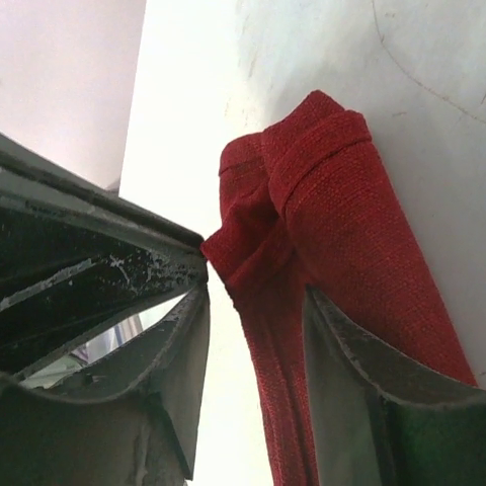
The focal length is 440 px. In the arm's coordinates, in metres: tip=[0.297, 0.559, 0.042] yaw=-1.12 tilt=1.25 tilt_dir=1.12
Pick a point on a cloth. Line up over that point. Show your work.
Cloth: at (315, 230)
Spot straight below the gripper: (256, 292)
Offset right in the image ≈ 0.032 m
Offset up in the image ≈ 0.022 m
Image right, in the arm's axes = (cos(yaw), sin(yaw)) = (cos(-1.12), sin(-1.12)) = (0.436, -0.900)
Image up, in the arm's axes = (-sin(yaw), cos(yaw)) = (0.900, 0.436)
Move = offset right * image right + offset up * image up = 0.032 * (0.436, -0.900) + 0.022 * (0.900, 0.436) = (0.034, -0.019) m
New position = tip + move = (0.297, 0.559) + (0.034, -0.019) = (0.331, 0.540) m
Length of the move = sqrt(0.034^2 + (-0.019)^2) = 0.039 m
Lined up before moving (within 0.02 m)? 0.039 >= 0.02, so no
